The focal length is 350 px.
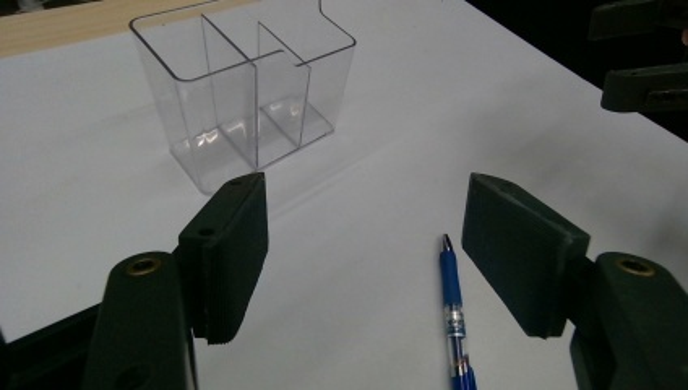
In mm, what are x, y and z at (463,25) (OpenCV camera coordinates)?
(160, -228, 470)

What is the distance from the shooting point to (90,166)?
9.79 inches

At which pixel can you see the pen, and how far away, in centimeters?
(453, 303), 23.2 centimeters

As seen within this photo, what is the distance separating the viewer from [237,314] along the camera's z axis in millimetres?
80

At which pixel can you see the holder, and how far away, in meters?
(247, 90), 0.203 meters

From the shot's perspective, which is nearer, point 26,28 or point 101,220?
point 101,220

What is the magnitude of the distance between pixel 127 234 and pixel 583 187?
0.383 metres

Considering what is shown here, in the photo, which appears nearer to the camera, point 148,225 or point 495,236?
point 495,236

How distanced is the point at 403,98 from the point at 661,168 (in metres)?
0.286

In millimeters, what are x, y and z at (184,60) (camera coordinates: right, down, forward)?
(-103, -87, 226)

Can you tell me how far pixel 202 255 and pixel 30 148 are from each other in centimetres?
26.7

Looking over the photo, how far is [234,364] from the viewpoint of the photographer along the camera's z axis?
19.5cm

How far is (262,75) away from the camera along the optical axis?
20.2cm

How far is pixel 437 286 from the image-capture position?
0.803ft

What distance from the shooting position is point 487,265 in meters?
0.096

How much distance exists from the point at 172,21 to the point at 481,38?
1.281ft

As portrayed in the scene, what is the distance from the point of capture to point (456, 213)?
0.936 feet

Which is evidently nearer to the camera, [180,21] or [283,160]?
[180,21]

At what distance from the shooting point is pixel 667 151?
39.0 centimetres
